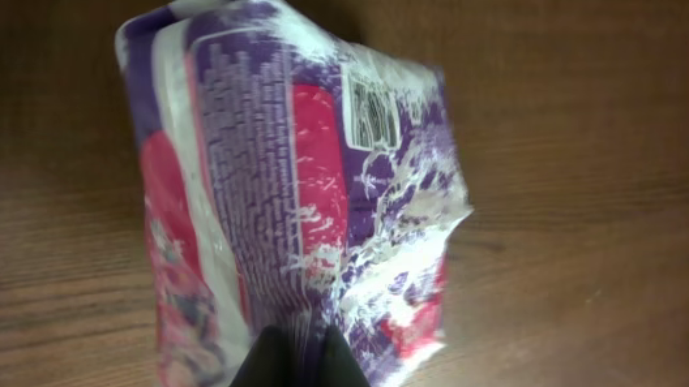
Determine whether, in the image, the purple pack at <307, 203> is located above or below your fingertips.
Above.
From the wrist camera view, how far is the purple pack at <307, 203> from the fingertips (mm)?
33 mm.
